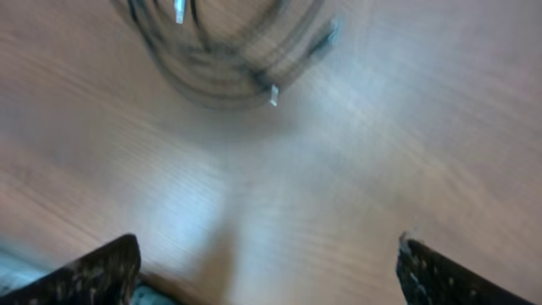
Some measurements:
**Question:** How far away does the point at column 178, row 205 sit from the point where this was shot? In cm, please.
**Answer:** approx. 36.0 cm

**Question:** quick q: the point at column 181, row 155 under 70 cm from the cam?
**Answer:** yes

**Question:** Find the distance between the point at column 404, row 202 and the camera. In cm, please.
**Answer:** approx. 35.4 cm

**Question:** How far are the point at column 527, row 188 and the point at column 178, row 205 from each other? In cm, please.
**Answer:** approx. 44.8 cm

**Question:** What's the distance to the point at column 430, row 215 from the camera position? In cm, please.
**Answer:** approx. 35.9 cm

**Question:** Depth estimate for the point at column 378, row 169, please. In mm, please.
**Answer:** approx. 342 mm

